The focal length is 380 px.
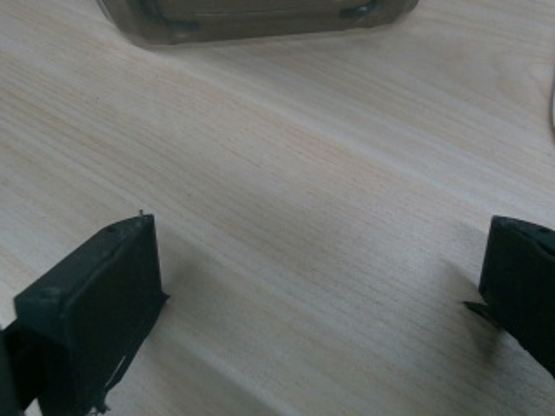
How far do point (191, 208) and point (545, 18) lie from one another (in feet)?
0.529

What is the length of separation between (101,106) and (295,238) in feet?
0.274

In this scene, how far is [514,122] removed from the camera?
0.126m

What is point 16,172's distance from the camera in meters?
0.119

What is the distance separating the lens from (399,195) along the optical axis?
114 mm

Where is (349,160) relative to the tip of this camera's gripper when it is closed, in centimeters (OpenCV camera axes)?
(1.1, -2.4, 0.8)

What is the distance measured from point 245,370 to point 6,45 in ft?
0.498

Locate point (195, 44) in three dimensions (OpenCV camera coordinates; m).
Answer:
(-0.032, -0.063, 0.146)

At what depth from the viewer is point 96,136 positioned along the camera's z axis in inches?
4.95

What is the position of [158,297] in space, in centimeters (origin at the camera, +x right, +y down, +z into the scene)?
(-3.1, 2.3, 9.8)

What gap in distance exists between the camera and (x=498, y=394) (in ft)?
0.288

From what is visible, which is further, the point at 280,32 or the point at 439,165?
the point at 280,32

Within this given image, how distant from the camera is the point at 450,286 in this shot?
10.0 cm

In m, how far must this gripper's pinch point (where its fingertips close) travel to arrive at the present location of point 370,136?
0.040

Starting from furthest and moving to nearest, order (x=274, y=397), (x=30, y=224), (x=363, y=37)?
(x=363, y=37)
(x=30, y=224)
(x=274, y=397)

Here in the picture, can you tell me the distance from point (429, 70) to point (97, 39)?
128 mm

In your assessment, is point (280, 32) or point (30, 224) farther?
point (280, 32)

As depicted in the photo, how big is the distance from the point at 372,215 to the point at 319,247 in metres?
0.019

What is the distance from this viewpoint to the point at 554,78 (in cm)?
13.5

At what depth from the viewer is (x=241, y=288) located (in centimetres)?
10.1

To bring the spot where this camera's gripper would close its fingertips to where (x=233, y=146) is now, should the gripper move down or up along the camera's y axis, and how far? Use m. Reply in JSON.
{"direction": "up", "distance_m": 0.029}

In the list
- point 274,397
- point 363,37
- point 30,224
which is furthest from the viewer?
point 363,37

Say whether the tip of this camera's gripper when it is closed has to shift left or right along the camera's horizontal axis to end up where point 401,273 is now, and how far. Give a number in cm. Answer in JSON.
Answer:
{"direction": "right", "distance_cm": 2.2}

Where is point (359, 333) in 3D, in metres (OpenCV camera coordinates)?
(0.021, 0.032, 0.095)

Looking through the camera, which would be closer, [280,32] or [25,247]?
[25,247]

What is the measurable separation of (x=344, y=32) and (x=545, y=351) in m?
0.128

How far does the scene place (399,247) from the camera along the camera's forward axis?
10.6cm
